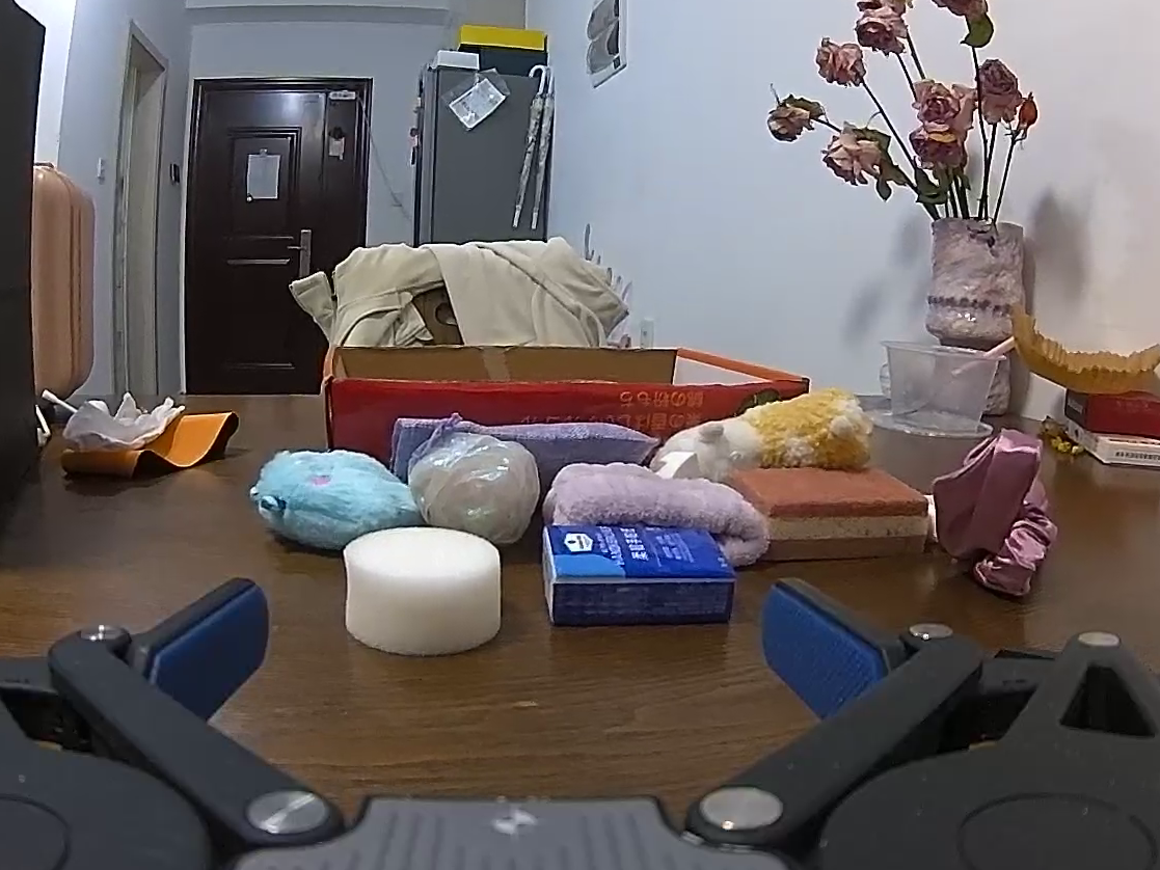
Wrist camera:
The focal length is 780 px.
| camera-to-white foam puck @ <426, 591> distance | 26.4 cm |
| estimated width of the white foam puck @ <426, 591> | 5.6 cm |
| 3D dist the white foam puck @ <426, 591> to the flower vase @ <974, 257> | 82.6 cm |
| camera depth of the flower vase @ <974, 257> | 80.7 cm |
